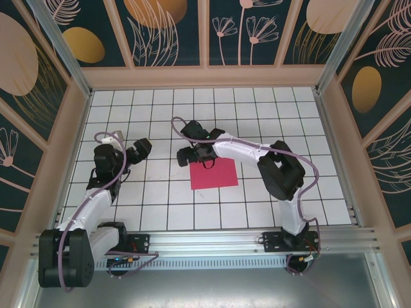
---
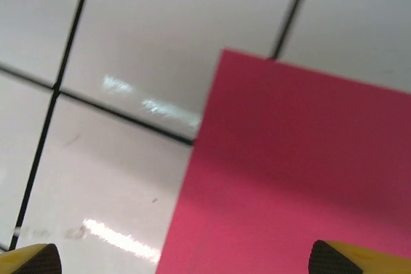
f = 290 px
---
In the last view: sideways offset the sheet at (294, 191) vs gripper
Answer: 0.051 m right, roughly.
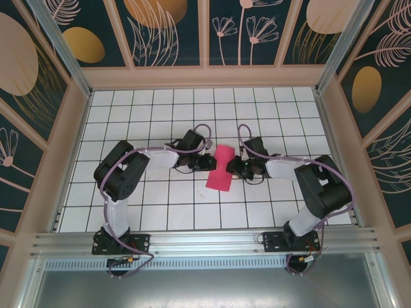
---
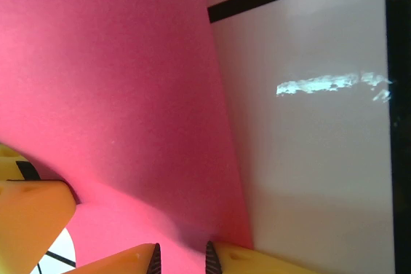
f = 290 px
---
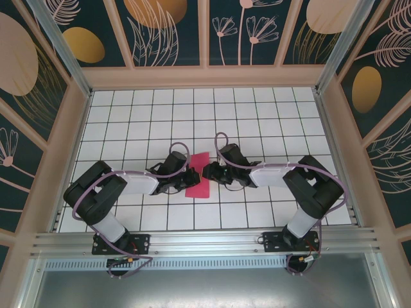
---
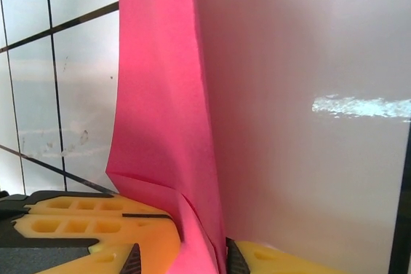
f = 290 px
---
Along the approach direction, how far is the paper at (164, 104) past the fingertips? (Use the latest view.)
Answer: Around 0.048 m forward.
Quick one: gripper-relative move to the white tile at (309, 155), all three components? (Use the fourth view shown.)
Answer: 0.029 m right, 0.041 m up and 0.008 m back, relative to the hand.
